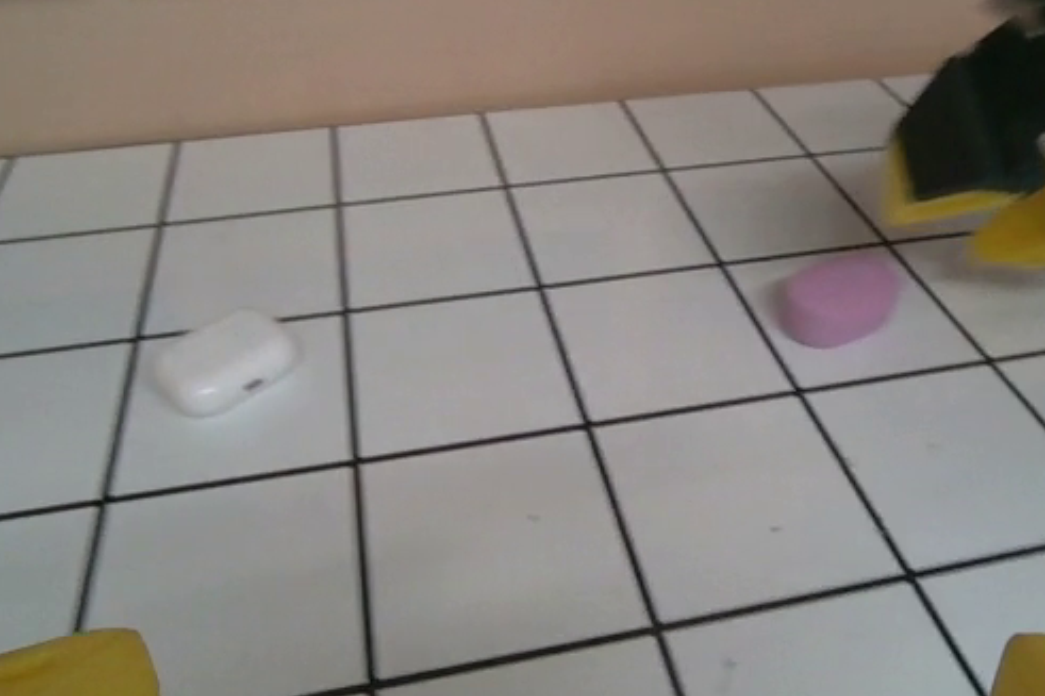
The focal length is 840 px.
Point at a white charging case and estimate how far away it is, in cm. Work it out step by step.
Position in the image: (218, 365)
Edge pixels: (165, 393), (287, 332)
Apparent span = sqrt((287 - 165)^2 + (393 - 332)^2) = 136 px
Actual span: about 5.8 cm
Distance = focal length * actual span / apparent span = 840 * 5.8 / 136 = 35.8 cm
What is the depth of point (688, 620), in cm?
30.1
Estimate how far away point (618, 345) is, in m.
0.41
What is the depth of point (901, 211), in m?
0.35
